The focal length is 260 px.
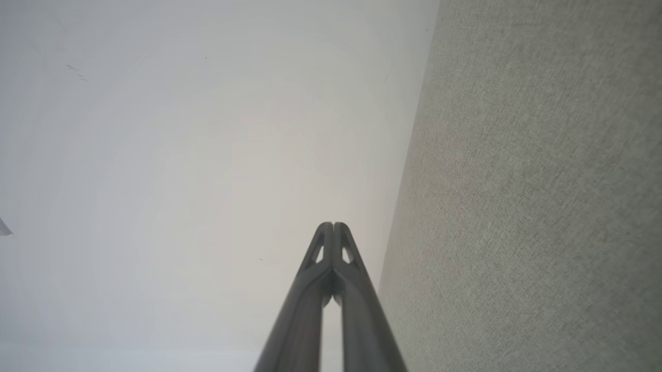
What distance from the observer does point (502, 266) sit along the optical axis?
172 mm

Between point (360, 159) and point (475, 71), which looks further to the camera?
point (360, 159)

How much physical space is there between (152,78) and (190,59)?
7.4 cm

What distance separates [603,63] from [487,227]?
0.383ft

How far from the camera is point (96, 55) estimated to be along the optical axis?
1.342 feet

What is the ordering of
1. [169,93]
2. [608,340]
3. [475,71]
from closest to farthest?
[608,340] → [475,71] → [169,93]

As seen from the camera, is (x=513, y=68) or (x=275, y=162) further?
(x=275, y=162)

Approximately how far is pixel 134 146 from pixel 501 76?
0.567 meters

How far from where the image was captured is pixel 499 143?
0.177 m

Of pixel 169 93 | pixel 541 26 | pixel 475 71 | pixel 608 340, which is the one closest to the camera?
pixel 608 340

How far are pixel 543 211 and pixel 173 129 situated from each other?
0.535m

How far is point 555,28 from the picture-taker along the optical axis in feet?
0.438

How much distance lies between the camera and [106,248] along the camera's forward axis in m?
0.561

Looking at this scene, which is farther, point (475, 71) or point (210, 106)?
point (210, 106)

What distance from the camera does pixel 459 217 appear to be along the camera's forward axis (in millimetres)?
226

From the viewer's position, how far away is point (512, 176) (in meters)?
0.164

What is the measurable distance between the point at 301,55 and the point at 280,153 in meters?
0.183

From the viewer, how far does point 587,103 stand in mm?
117

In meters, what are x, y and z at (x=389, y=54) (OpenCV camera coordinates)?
(0.107, -0.233, 0.456)

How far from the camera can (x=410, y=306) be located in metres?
0.353

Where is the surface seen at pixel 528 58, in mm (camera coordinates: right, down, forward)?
(121, -77, 152)

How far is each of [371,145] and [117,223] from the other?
56.1 centimetres

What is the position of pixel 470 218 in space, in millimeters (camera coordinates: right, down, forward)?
(115, 28, 210)
